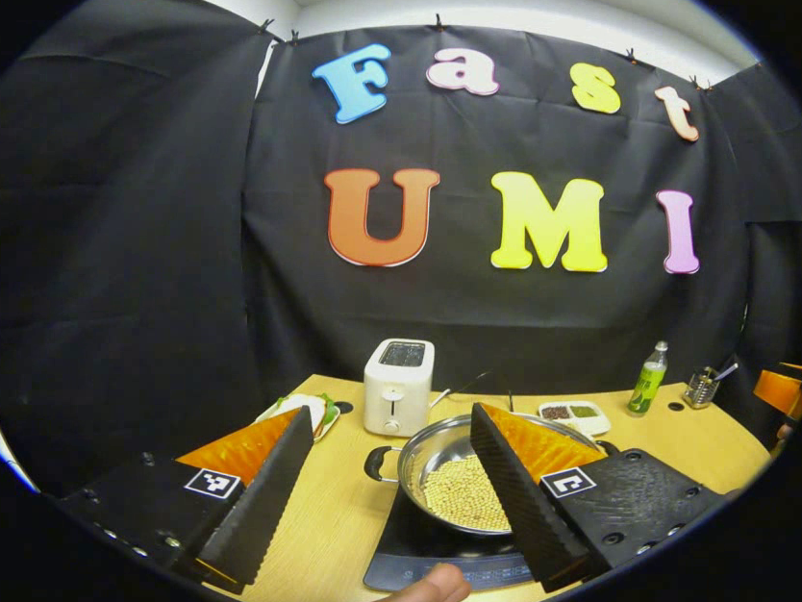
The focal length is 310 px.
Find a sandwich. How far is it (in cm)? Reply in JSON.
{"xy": [317, 406], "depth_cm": 53.2}
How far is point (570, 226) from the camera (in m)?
0.718
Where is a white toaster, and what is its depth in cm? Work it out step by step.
Position in the image: (398, 385)
Opposite edges: (364, 385), (430, 390)
Apparent size = sqrt((430 - 364)^2 + (390 - 385)^2) = 66 px
True size ≈ 11.3 cm
Distance from the camera = focal length * true size / apparent size = 310 * 11.3 / 66 = 53.1 cm
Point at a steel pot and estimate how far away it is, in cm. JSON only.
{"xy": [449, 462], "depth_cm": 35.5}
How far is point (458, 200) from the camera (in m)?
0.751
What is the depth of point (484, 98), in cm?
70.4
